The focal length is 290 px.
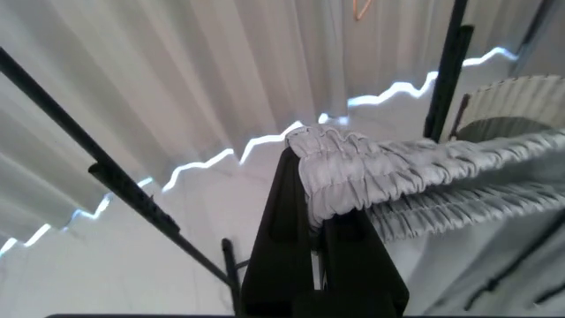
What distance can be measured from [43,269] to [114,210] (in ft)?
1.235

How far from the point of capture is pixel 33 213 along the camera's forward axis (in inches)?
51.91

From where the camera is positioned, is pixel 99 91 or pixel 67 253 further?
pixel 67 253

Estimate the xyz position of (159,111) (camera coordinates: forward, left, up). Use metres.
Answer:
(1.238, 0.533, 0.212)

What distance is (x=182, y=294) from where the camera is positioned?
1.104 meters

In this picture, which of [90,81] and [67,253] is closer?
[90,81]

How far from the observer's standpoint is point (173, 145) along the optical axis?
139.0cm

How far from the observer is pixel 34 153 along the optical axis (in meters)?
1.180

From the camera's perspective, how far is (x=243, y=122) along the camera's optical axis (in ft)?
4.669

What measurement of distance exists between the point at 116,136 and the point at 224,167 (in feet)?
1.697

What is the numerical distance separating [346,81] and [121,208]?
1.295m

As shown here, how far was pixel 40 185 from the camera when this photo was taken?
4.174 ft

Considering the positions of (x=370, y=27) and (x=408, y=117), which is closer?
(x=370, y=27)

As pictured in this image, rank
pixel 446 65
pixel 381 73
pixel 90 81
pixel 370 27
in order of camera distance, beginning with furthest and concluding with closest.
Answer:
1. pixel 381 73
2. pixel 370 27
3. pixel 90 81
4. pixel 446 65

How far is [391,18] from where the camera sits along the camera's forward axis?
1.253 metres

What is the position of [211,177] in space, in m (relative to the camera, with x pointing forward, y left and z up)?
(1.468, 0.361, -0.086)

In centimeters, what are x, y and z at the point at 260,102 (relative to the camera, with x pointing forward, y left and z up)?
(135.6, 9.9, 27.6)

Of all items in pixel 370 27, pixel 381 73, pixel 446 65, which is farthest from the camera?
pixel 381 73

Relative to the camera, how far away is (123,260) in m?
1.252

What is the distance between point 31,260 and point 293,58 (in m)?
1.556

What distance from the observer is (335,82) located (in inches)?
53.68

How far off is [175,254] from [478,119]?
4.134 ft

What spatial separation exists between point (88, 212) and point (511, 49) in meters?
2.405
